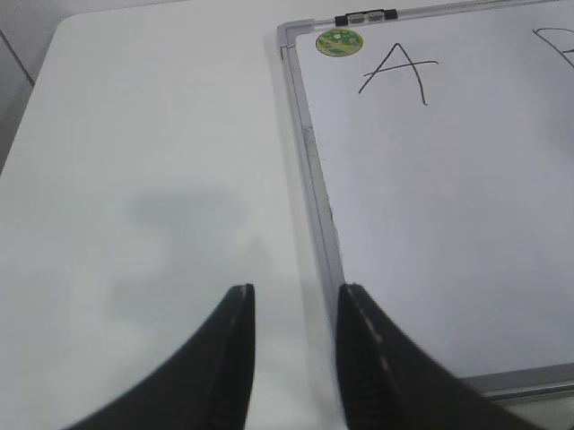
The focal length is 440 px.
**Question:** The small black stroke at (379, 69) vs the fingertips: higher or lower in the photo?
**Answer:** higher

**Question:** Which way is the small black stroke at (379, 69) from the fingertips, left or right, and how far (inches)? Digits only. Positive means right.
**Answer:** 3.8

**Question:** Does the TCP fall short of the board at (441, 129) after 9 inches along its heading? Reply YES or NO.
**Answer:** YES

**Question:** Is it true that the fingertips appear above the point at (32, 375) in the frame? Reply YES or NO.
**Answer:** YES

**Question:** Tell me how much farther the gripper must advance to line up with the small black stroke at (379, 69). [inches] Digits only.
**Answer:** 16.1

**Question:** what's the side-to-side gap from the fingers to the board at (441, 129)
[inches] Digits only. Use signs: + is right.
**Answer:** 5.7

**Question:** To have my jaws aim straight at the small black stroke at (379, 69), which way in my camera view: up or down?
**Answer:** up

